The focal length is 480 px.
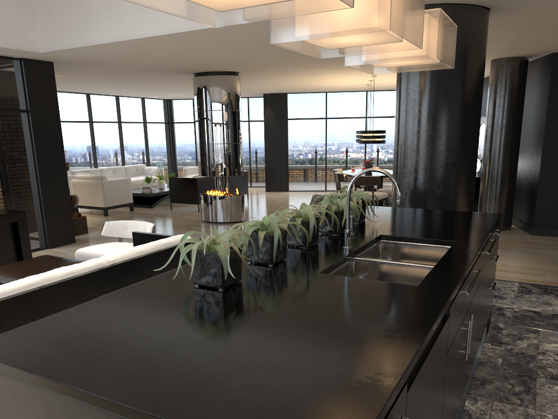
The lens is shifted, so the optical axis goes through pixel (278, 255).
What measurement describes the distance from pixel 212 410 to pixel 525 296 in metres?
3.95

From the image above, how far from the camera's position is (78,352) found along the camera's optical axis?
1.36 m

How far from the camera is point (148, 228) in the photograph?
557cm

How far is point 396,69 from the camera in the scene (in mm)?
3281

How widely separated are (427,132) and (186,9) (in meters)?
3.35

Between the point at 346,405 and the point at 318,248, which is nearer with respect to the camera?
the point at 346,405

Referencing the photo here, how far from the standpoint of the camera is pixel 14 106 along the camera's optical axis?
6764 millimetres

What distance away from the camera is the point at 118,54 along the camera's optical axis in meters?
6.55

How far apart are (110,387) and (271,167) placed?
513 inches

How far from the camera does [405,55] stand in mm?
2731

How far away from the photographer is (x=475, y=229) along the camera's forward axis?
9.62 feet

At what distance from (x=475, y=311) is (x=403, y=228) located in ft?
2.24

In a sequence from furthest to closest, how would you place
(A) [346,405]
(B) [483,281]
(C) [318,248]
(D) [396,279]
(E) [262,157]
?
(E) [262,157] → (B) [483,281] → (C) [318,248] → (D) [396,279] → (A) [346,405]

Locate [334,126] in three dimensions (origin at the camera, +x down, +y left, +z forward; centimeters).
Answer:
(-362, -157, 1348)

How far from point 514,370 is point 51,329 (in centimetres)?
264

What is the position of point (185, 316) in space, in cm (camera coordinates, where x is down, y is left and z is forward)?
(20, 31, 161)

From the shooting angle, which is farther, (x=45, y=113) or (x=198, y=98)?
(x=198, y=98)

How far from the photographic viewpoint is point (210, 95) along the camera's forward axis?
863 cm

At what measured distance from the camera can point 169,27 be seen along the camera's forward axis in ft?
17.3

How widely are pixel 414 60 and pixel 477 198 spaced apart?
7.16m

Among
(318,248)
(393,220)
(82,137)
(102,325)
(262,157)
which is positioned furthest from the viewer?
(262,157)

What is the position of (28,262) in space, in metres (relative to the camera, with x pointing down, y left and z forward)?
(0.07, 2.44, 4.68)
